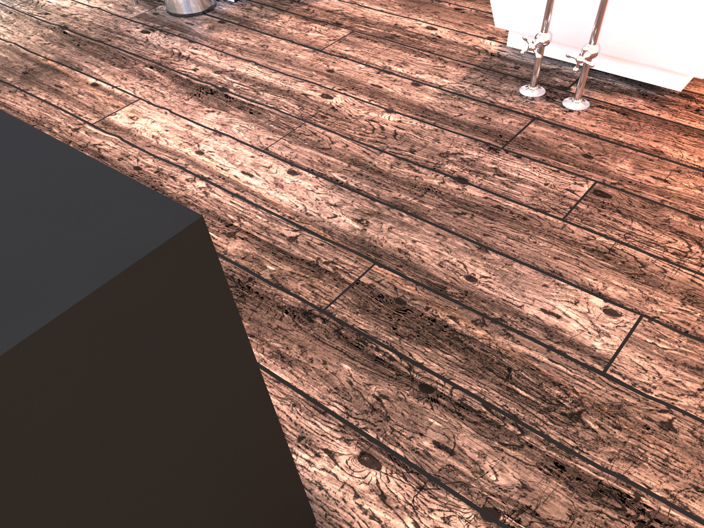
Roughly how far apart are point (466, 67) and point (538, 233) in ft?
3.02

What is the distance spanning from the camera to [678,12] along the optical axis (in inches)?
69.0

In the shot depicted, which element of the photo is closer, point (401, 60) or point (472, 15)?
point (401, 60)

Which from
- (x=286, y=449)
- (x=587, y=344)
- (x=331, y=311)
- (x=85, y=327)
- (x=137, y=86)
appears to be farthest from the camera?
(x=137, y=86)

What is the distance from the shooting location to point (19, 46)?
2551 millimetres

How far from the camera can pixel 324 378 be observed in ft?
4.36

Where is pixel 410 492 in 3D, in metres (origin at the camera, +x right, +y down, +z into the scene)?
(0.11, 0.39, 1.16)

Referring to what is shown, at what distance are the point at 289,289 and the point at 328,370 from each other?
268mm

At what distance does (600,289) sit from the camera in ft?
4.77

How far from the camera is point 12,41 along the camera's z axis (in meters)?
2.59

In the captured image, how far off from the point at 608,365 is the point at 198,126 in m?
1.48

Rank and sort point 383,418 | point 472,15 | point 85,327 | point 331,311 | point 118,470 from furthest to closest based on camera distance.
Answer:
1. point 472,15
2. point 331,311
3. point 383,418
4. point 118,470
5. point 85,327

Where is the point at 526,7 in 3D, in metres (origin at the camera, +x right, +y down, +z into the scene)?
(0.59, -0.95, 2.07)

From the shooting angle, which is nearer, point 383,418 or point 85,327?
point 85,327

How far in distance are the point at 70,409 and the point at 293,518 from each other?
2.09 ft

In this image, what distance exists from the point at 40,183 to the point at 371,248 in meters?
1.14

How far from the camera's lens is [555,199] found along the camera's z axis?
5.54 feet

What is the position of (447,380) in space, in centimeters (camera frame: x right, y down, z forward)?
(21, 20, 131)

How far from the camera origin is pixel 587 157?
181cm

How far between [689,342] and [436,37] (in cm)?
159

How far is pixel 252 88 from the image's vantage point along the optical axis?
2.21m

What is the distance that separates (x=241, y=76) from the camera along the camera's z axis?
2.27m

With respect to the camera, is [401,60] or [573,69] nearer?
[573,69]
